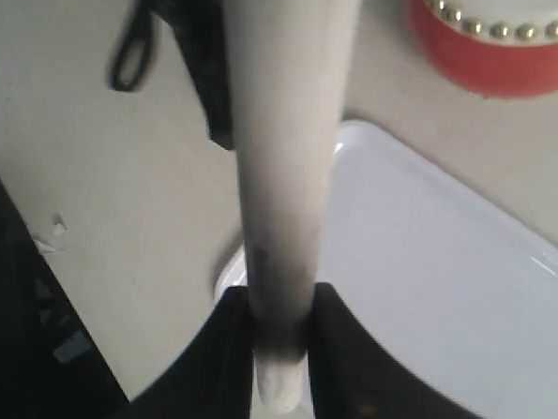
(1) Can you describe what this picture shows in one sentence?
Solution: Dark gripper fingers hold a long, blurry whitish object above a pale surface with a white tray, a black item with a loop, and part of a round red object trimmed with gold-coloured beads.
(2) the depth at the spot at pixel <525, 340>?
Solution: It's about 31.0 centimeters away.
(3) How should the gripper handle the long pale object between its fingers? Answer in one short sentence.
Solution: Hold it firmly but gently so it doesn't slip or get squashed.
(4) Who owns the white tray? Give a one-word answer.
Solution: Unknown
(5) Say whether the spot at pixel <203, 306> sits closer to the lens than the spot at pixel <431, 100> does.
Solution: no
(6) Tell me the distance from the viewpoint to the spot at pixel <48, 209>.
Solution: Roughly 47.3 centimeters.
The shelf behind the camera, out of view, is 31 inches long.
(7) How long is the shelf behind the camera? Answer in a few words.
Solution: 31 inches long
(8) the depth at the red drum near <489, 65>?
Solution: Looks like 25.9 centimeters.
